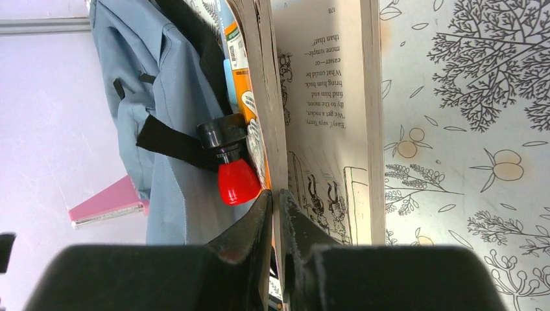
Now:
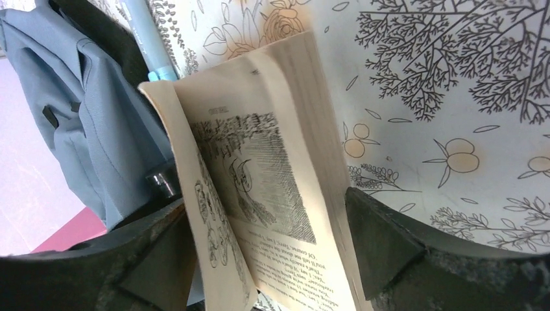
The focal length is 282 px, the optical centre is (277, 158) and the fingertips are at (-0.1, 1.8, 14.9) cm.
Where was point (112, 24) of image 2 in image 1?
[194, 15]
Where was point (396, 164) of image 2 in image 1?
[444, 168]
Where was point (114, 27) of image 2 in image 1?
[195, 18]
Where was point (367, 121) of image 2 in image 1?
[424, 126]
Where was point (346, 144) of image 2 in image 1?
[399, 144]
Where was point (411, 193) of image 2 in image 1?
[453, 195]
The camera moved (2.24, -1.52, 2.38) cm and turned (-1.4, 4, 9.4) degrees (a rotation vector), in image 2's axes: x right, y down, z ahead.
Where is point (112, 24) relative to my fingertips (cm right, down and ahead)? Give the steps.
Match in image 1: (194, 15)
Lens distortion: small
Without the rotation = (194, 15) rotated by (1.4, -4, -9.4) degrees = (147, 20)
Parallax in x = 147 - 112 = 35 px
Pixels from centre = 147 - 277 = -130 px
Depth = (focal length · move right - pixels from centre · move ahead) / parallax = (282 · 2.24 - (-130) · 2.38) / 35 = (631.68 - (-309.4)) / 35 = 941.08 / 35 = 26.9 cm
Right of the camera ≈ -16.0 cm
Down from the camera ≈ -13.1 cm
From the fingertips = (right, down, depth) - fingertips = (-16.0, -13.1, 26.9) - (-0.1, 1.8, 14.9) = (-15.9, -14.9, 12.0) cm
Between the fingers? no
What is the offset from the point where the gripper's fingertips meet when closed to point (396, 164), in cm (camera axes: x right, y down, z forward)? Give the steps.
Match in image 1: (444, 168)
Lens distortion: small
Without the rotation = (444, 168) rotated by (1.4, -4, -9.4) degrees = (417, 136)
Parallax in y = 136 - 164 = -28 px
Pixels from centre = 136 - 158 = -22 px
Depth = (focal length · move down - pixels from centre · move ahead) / parallax = (282 · (-1.52) - (-22) · 2.38) / (-28) = (-428.64 - (-52.36)) / (-28) = -376.28 / (-28) = 13.4 cm
Right of the camera = (x - centre x) · depth / focal length = (396 - 277) · 13.4 / 282 = 5.7 cm
Down from the camera = (y - centre y) · depth / focal length = (164 - 158) · 13.4 / 282 = 0.3 cm
From the fingertips = (right, down, depth) - fingertips = (5.7, 0.3, 13.4) - (-0.1, 1.8, 14.9) = (5.8, -1.5, -1.5) cm
Between the fingers? no
